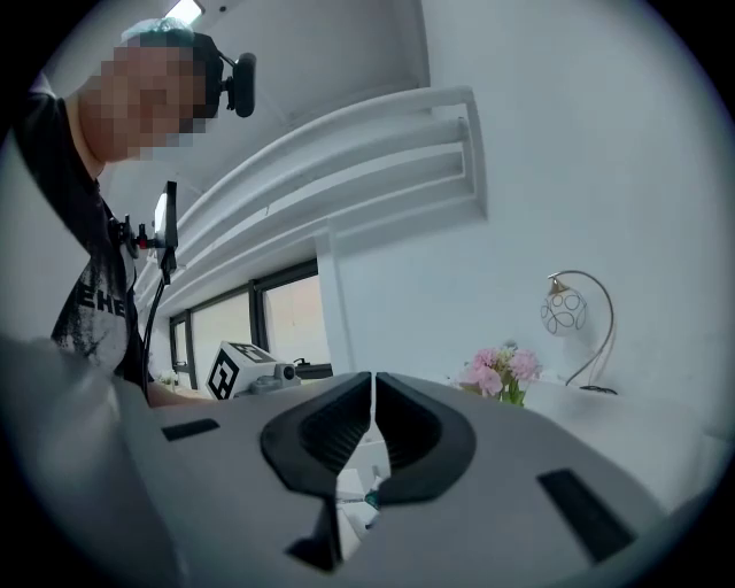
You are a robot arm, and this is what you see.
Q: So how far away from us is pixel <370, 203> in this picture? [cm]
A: 106.4 cm
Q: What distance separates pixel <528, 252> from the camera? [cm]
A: 56.5 cm
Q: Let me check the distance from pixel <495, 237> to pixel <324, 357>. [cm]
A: 140.4 cm
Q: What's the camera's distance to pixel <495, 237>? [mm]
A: 820 mm
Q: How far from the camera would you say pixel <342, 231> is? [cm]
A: 107.9 cm
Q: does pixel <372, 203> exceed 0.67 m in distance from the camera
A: yep
